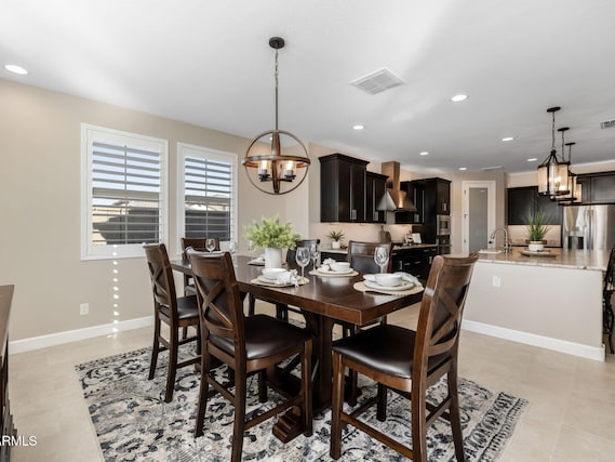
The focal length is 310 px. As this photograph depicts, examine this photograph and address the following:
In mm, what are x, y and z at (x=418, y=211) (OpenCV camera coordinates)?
(2522, -441, 7011)

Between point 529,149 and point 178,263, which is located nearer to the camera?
point 178,263

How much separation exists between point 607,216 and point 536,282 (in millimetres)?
4536

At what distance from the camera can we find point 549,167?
362cm

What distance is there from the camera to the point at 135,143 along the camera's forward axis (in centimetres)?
368

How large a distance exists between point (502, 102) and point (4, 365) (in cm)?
451

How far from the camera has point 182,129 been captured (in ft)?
13.3

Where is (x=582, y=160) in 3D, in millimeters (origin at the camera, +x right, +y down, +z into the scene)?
(5515, -1411, 6244)

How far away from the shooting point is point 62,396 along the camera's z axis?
2211 millimetres

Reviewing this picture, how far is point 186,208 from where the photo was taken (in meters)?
4.13

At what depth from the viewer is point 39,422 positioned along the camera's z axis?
6.30ft

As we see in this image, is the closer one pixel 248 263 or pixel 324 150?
pixel 248 263

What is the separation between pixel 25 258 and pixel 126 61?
2.15 meters

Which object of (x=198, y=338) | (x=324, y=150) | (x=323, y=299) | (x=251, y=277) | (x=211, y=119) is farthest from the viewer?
(x=324, y=150)

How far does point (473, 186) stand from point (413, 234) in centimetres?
222

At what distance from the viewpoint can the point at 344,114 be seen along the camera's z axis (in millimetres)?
3762

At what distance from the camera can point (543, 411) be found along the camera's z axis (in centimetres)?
208

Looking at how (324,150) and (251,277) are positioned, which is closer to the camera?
(251,277)

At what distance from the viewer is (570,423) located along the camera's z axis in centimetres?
195

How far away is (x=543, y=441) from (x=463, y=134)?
13.0 feet

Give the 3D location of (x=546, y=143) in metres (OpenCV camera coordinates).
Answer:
(3.87, -1.42, 5.03)

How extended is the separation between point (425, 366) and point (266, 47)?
240 centimetres

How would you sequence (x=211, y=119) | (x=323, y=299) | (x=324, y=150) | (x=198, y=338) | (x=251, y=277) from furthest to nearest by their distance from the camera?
(x=324, y=150) > (x=211, y=119) > (x=198, y=338) > (x=251, y=277) > (x=323, y=299)
